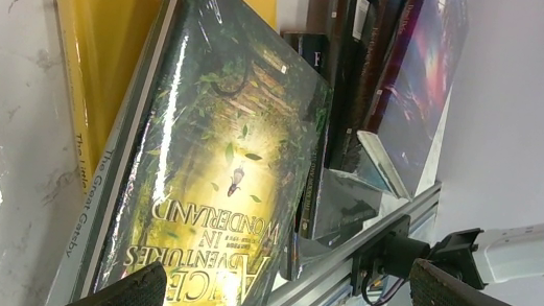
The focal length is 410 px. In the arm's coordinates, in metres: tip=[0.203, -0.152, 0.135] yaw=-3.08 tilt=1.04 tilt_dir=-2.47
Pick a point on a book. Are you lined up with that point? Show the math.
Book: pixel (108, 2)
Going straight down, the gripper lands at: (148, 218)
Offset right in the picture: about 0.016 m (measured parallel to the ground, though from here the point appears left of the landing spot)
Offset up in the picture: about 0.096 m
Picture right, in the arm's axes = (cos(yaw), sin(yaw)) = (cos(-3.08), sin(-3.08)) = (-0.998, -0.062)
Picture up, in the arm's axes = (-sin(yaw), cos(yaw)) = (0.062, -0.998)
Move = offset right * picture right + offset up * picture up = 0.016 * (-0.998, -0.062) + 0.096 * (0.062, -0.998) = (-0.010, -0.097) m
New position = tip + move = (0.203, -0.152) + (-0.010, -0.097) = (0.193, -0.249) m
Distance to move = sqrt((-0.010)^2 + (-0.097)^2) = 0.098 m
Lined up (within 0.02 m)? 0.098 >= 0.02, so no
